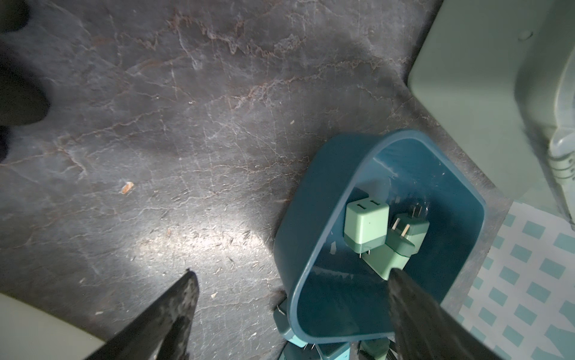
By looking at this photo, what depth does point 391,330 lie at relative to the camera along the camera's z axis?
0.216 meters

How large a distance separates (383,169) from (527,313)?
0.604m

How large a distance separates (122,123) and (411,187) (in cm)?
29.1

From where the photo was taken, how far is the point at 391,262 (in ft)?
0.747

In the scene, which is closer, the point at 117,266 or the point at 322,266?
the point at 117,266

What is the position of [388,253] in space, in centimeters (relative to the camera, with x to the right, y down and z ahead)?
(11.3, 8.3, 23.0)

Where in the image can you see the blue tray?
[311,174]

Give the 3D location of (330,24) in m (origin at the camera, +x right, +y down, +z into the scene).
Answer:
(0.030, -0.107, 0.152)

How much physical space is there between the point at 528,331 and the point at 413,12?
0.716 metres

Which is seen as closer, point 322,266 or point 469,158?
point 322,266

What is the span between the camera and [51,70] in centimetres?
9.9

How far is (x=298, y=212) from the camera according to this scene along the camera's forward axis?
0.516 ft

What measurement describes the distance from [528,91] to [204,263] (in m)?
0.242

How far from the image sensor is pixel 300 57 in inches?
5.88

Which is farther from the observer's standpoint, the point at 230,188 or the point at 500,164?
the point at 500,164

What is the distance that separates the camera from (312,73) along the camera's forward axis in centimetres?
15.8

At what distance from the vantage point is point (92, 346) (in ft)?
0.477

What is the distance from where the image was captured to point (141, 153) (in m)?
0.125
